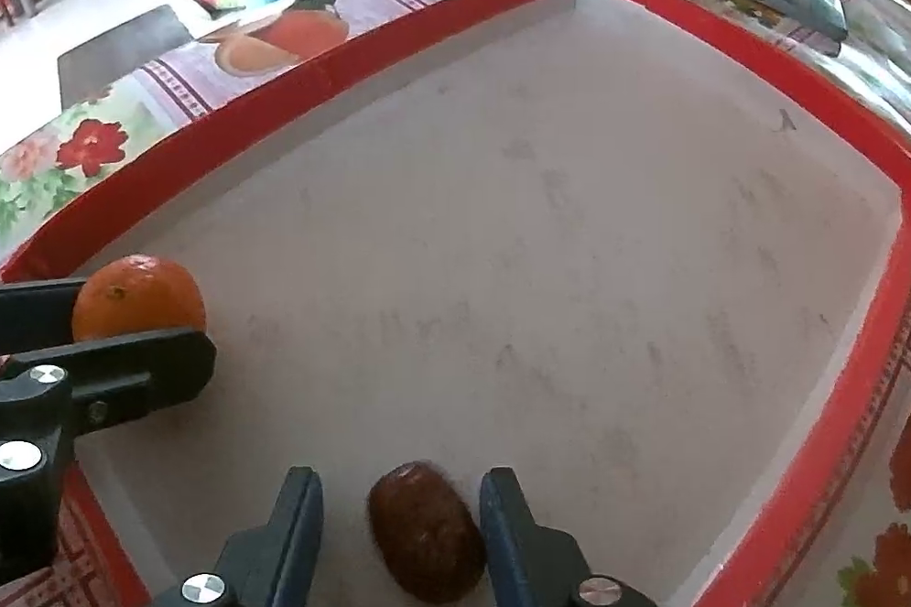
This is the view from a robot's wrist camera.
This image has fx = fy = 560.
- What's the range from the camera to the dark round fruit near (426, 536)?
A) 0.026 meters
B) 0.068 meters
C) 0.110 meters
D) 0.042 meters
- C
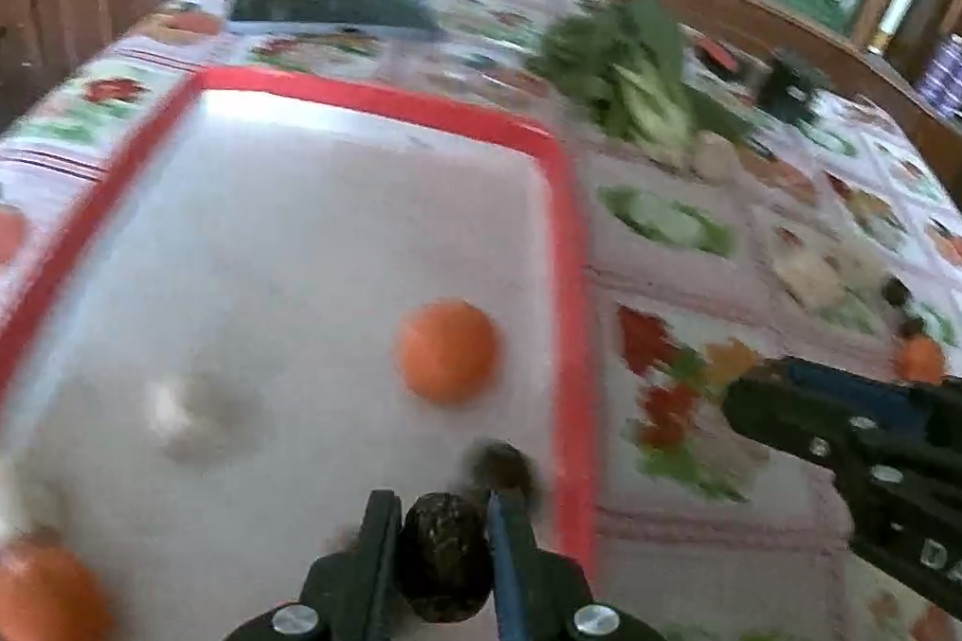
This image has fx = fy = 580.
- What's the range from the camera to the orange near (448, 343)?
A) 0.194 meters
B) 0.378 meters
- A
